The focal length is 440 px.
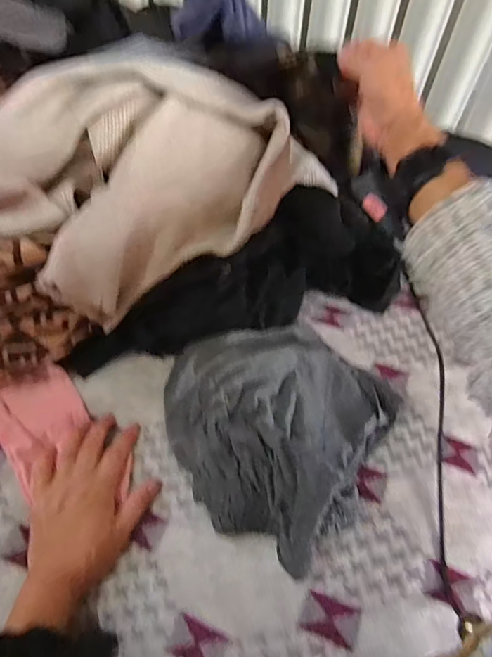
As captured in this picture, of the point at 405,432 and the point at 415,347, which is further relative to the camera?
the point at 415,347

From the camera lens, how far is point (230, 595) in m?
0.404

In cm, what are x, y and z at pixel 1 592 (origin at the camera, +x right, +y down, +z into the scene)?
(-23.3, 25.1, 42.2)

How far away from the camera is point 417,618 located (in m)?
0.389

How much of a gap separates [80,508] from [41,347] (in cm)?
16.8

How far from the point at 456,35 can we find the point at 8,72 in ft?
2.315

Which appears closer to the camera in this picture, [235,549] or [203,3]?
[235,549]

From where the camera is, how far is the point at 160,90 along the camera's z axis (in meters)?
0.473

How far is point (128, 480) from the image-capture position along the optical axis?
18.10 inches

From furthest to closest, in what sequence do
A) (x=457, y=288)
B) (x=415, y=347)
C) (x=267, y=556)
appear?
1. (x=415, y=347)
2. (x=267, y=556)
3. (x=457, y=288)

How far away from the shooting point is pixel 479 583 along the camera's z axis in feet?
1.373

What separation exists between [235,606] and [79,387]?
27.9 centimetres

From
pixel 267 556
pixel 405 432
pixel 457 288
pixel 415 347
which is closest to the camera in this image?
pixel 457 288

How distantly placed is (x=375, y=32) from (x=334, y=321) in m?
0.561

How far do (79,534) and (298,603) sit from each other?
8.20 inches

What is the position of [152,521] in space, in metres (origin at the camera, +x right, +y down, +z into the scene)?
(-0.093, 0.192, 0.442)

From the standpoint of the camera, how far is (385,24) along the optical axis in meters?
0.771

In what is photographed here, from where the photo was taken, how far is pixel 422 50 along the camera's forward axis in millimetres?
782

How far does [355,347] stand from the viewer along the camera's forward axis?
0.561 m

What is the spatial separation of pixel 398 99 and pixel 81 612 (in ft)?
1.830

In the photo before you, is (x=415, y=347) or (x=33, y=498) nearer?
(x=33, y=498)

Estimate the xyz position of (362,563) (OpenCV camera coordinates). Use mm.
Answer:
(109, 219, 415)

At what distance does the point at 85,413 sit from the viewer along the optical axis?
0.505 metres
